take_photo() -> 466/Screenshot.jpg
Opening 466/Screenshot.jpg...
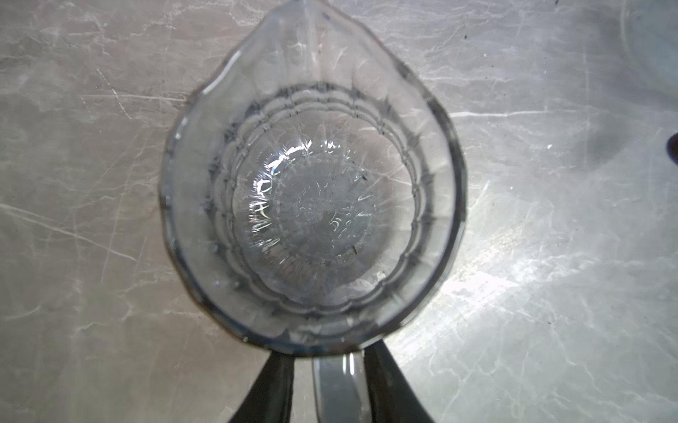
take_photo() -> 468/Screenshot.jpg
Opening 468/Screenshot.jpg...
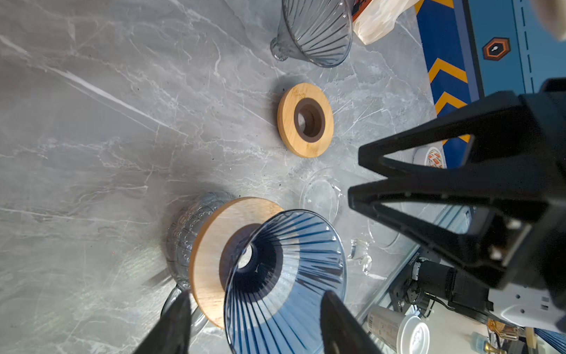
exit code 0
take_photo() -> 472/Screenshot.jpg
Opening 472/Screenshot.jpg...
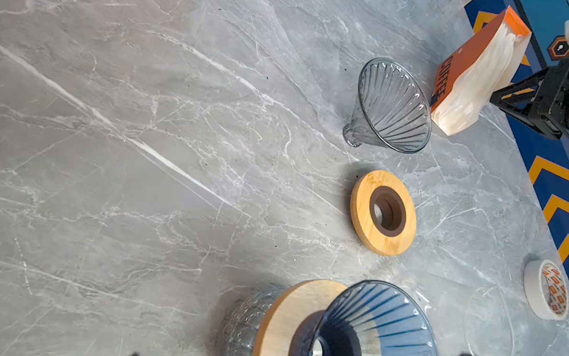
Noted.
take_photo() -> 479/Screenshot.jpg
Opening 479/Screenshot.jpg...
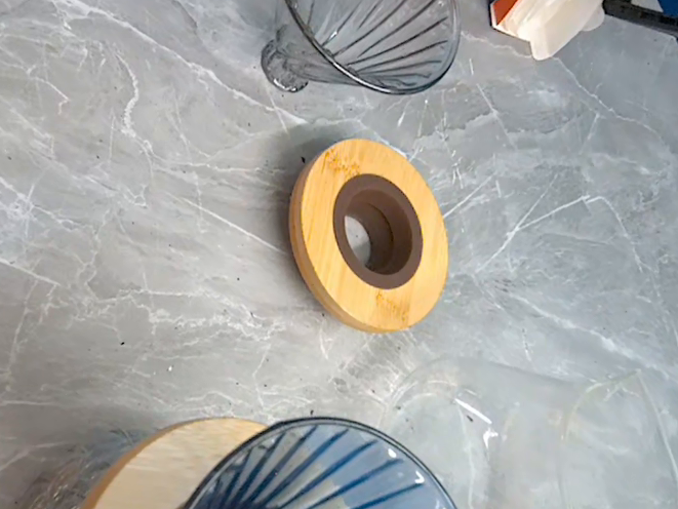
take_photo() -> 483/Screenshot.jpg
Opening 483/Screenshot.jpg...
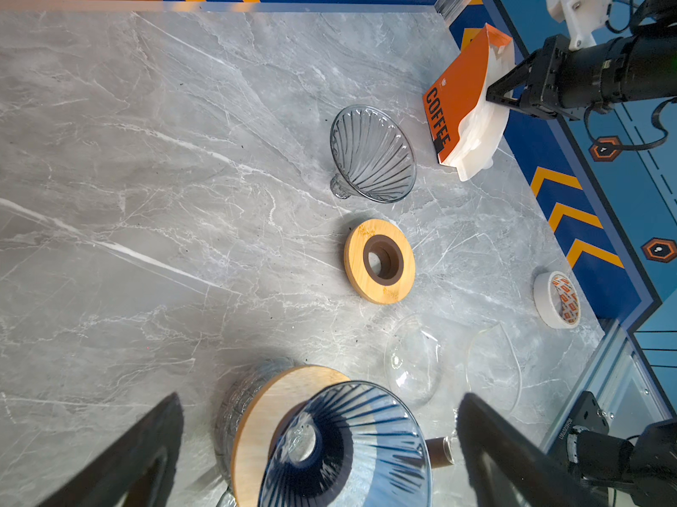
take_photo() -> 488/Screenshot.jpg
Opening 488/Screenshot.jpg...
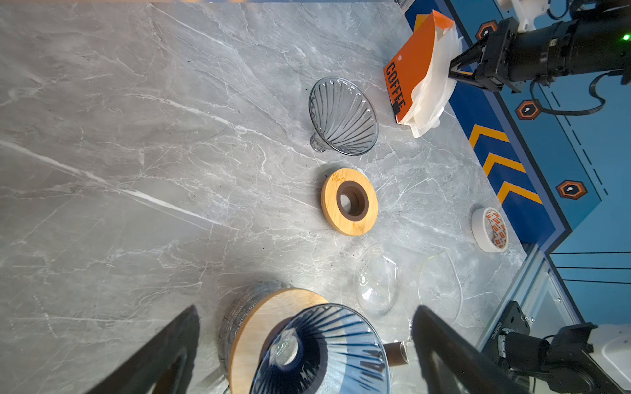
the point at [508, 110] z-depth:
545 mm.
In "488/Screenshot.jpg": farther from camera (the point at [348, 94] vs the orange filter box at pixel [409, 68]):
The orange filter box at pixel [409, 68].
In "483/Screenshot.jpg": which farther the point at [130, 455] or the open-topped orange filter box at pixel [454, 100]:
The open-topped orange filter box at pixel [454, 100].
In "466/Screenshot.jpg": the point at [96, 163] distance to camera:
157 mm.
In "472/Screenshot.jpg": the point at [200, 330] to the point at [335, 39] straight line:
391 mm.
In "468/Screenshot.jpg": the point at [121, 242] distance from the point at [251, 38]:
282 mm.
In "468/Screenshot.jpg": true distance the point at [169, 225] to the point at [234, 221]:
113 mm.
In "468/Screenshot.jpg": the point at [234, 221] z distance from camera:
183 mm.
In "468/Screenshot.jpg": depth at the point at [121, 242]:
224 mm.
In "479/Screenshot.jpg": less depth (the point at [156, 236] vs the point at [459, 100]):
The point at [156, 236].
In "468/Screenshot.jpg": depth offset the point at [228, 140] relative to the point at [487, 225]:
172 mm.
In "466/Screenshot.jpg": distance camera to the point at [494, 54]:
159 mm.
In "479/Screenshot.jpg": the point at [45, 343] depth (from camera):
287 mm.
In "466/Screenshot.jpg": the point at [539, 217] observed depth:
153 mm.
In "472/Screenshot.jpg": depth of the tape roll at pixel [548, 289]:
541 mm.
